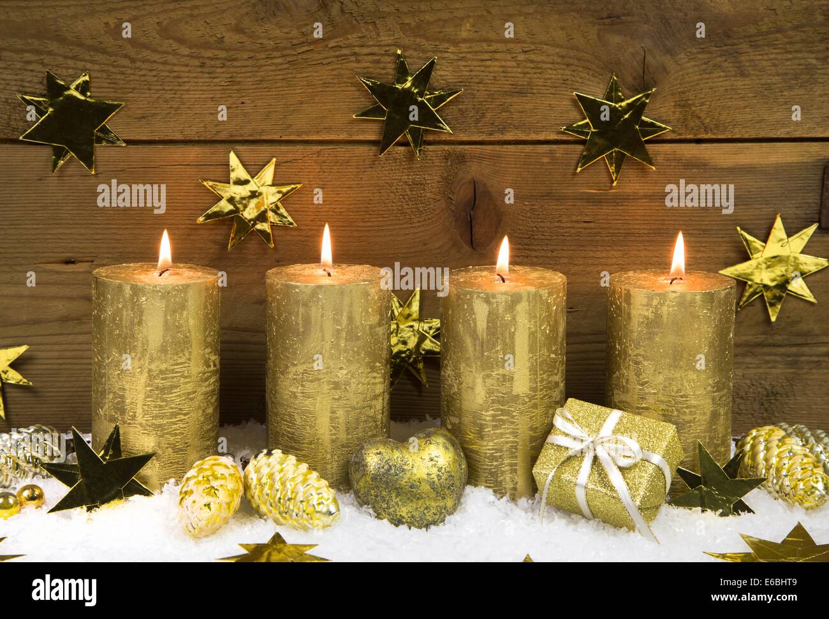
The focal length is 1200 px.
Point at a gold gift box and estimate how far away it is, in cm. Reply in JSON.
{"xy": [599, 478], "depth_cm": 54.7}
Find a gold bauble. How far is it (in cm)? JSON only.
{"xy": [410, 478], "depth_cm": 54.8}
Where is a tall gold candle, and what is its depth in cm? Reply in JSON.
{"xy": [328, 362], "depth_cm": 56.7}
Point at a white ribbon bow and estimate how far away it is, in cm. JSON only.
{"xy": [608, 459], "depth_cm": 54.7}
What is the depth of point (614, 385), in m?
0.592
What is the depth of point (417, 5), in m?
0.627
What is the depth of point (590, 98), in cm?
63.3
